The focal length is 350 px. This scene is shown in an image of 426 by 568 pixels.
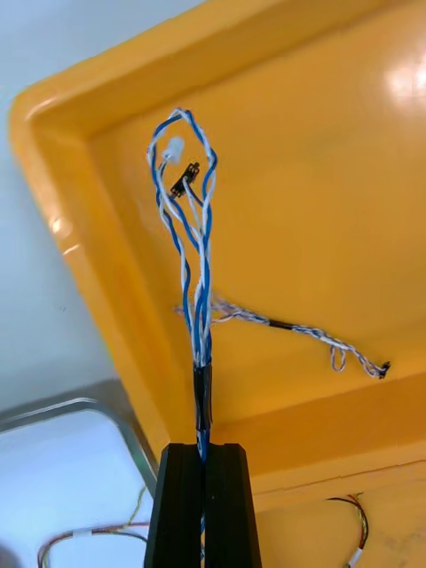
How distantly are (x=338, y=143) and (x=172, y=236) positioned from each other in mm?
139

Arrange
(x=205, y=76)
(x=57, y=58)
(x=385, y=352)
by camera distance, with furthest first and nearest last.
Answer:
(x=385, y=352), (x=57, y=58), (x=205, y=76)

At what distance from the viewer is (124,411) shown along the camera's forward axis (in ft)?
1.068

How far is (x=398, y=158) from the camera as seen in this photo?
24.6 cm

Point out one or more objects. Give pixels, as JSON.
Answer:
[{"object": "blue-white cable", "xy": [197, 266]}]

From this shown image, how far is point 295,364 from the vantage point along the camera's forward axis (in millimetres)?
295

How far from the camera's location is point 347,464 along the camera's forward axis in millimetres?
243

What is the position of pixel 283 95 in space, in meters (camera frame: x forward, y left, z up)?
(0.243, -0.055, 0.132)

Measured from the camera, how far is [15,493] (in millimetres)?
366

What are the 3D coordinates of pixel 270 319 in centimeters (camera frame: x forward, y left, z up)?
(28.3, -5.2, -2.9)

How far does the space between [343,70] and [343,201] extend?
8.7cm

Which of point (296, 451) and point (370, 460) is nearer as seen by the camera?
point (370, 460)

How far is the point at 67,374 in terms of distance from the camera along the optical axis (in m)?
0.324

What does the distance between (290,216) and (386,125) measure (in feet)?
0.291

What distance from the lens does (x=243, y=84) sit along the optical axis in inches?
9.62

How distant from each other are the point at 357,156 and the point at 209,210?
0.112 meters

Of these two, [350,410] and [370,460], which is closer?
[370,460]

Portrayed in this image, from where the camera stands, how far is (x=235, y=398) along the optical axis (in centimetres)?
31.1
